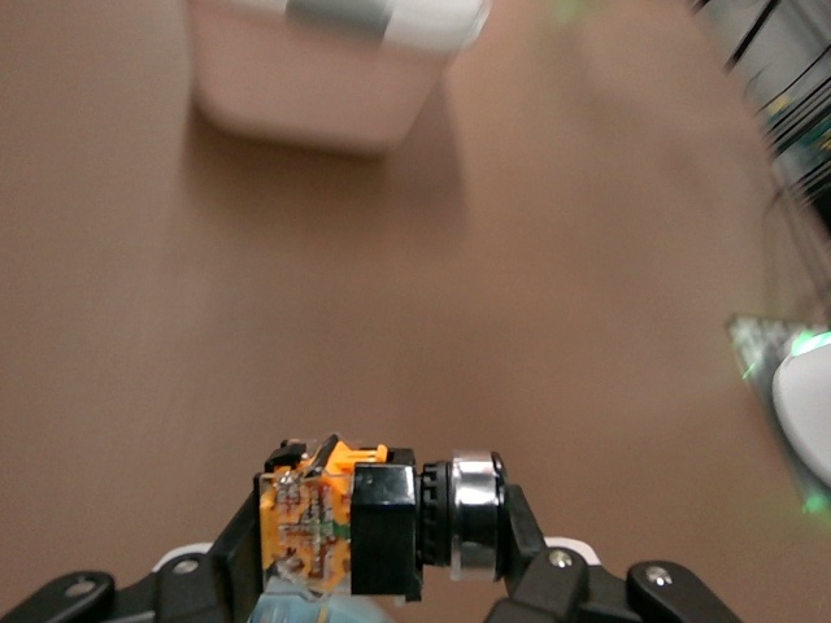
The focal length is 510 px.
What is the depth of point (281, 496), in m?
0.132
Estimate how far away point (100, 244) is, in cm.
35.0
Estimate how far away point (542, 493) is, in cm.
37.0
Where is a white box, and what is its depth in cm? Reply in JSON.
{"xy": [342, 74], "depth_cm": 37.6}
